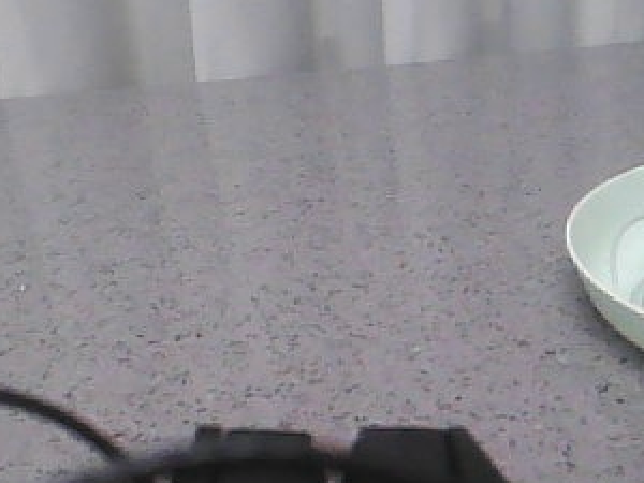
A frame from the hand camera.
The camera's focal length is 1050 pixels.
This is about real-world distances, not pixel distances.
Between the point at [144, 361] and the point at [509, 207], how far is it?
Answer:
Approx. 17.3 centimetres
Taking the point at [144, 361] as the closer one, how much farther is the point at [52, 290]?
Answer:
Approx. 6.2 centimetres
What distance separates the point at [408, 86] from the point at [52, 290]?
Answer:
Approx. 30.5 centimetres
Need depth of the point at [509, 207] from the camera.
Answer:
Approx. 43.6 centimetres
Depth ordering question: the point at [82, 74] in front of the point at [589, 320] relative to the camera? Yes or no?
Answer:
No
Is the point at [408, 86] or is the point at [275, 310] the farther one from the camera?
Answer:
The point at [408, 86]
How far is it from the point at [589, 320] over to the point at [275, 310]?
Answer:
Approx. 10.7 centimetres
